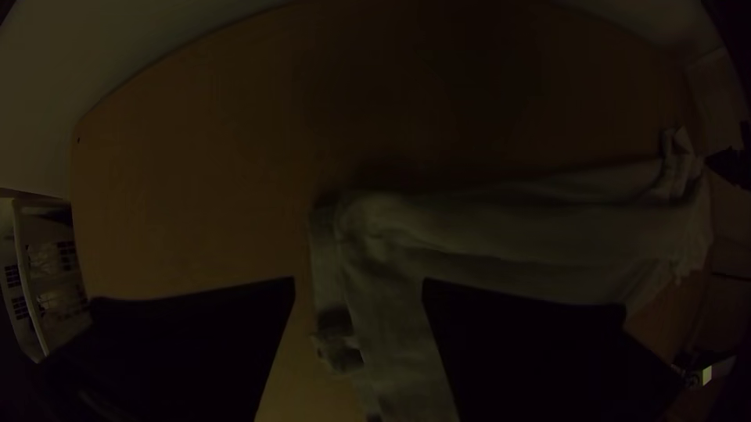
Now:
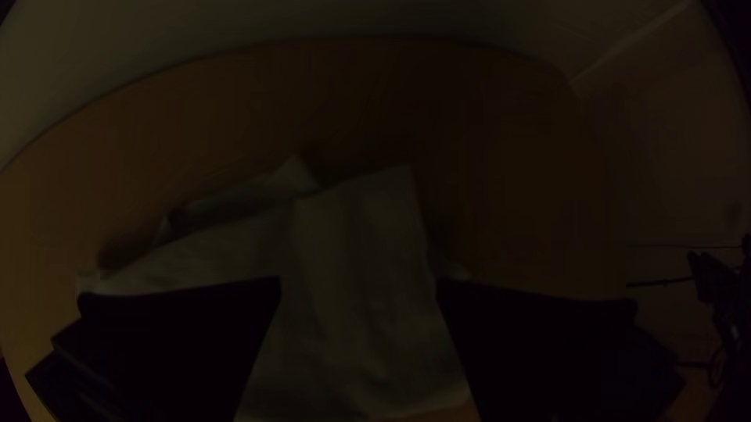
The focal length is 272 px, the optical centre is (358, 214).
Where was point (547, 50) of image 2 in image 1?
out of view
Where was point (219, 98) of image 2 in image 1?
[554, 43]
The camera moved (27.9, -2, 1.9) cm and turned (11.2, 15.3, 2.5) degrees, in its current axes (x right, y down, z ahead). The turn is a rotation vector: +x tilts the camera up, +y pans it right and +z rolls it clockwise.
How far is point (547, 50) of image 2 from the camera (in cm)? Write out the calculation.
Same point in image 1: out of view, so can't triangulate
Depth by eye ~ 42.2 cm
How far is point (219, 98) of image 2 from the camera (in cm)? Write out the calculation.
Same point in image 1: (554, 43)
Lens distortion: too large to triangulate
Depth by eye ~ 23.6 cm
